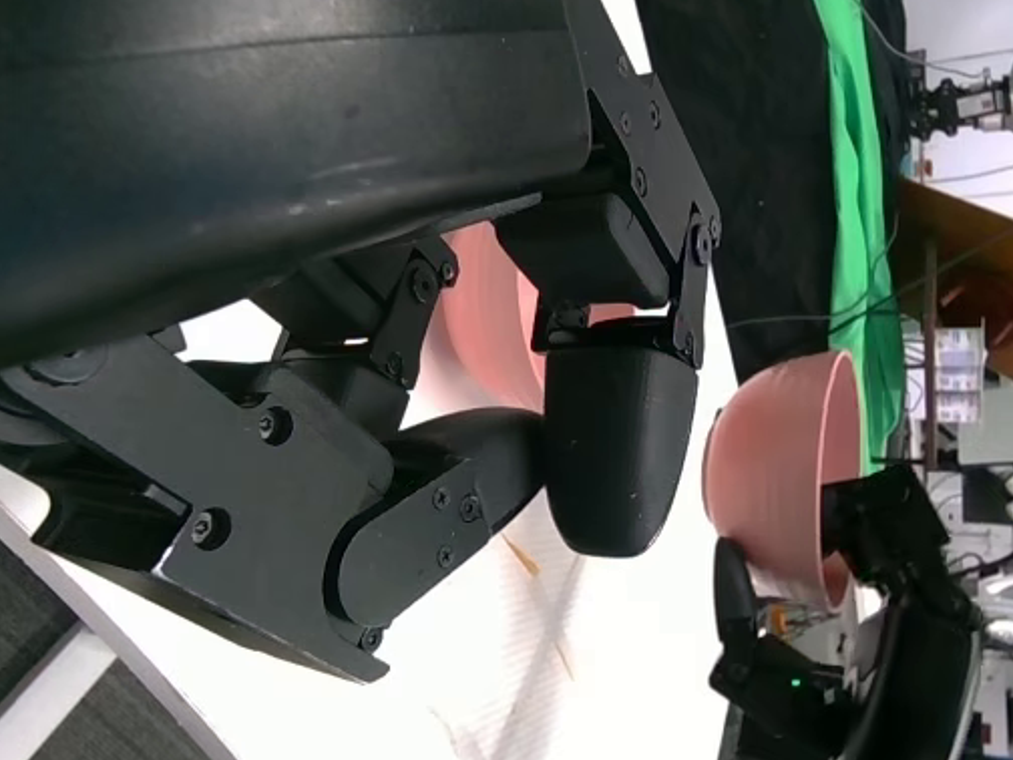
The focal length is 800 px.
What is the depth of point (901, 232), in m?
1.236
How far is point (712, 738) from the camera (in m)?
0.702
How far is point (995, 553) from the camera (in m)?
2.822
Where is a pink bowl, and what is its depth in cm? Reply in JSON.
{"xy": [788, 431], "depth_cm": 31.9}
